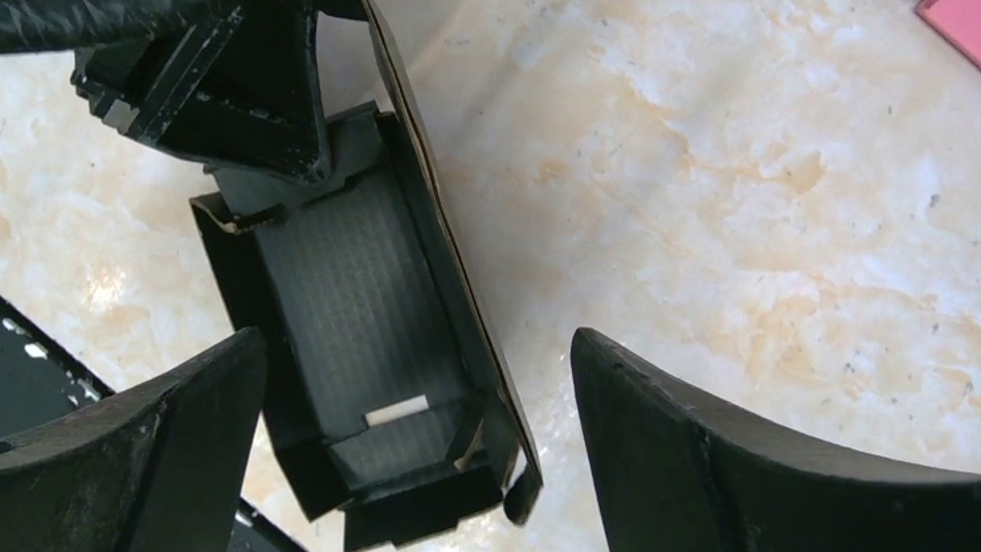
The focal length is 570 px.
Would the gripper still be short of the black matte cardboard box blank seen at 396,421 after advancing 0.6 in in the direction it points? Yes.
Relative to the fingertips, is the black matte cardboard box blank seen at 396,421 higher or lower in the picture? Lower.
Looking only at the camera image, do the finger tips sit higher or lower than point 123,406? Higher.
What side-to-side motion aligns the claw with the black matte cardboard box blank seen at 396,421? Left: 13 mm.
